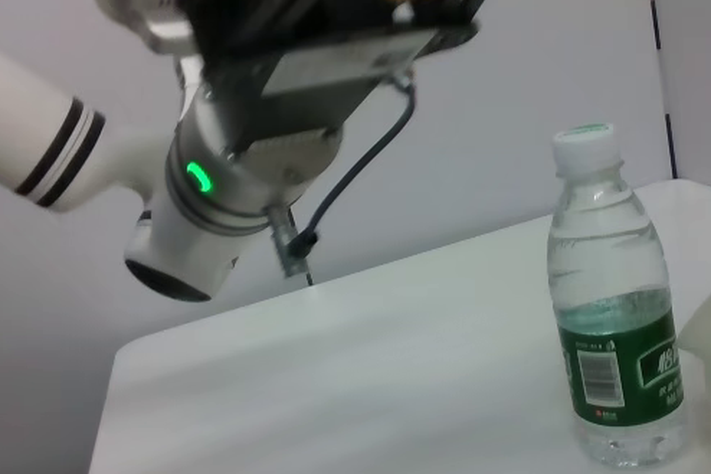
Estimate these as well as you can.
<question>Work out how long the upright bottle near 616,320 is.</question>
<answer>Somewhere around 7.0 in.</answer>
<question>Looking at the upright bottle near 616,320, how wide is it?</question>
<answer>About 2.3 in, judging by the image.</answer>
